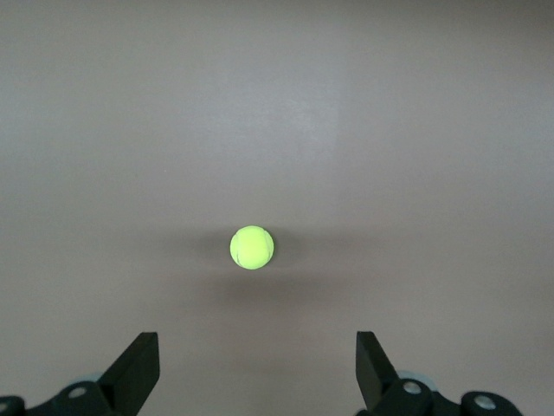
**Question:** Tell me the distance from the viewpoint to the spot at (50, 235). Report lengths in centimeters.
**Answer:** About 51.4 cm.

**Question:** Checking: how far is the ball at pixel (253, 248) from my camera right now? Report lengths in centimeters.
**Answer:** About 47.5 cm.

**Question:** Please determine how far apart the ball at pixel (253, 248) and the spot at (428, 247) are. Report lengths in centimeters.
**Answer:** About 27.9 cm.

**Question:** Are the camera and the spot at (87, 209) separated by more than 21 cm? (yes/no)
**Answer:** Yes.

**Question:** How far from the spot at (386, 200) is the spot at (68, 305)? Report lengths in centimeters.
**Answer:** About 52.9 cm.

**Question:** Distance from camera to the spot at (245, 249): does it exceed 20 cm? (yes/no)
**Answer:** Yes.

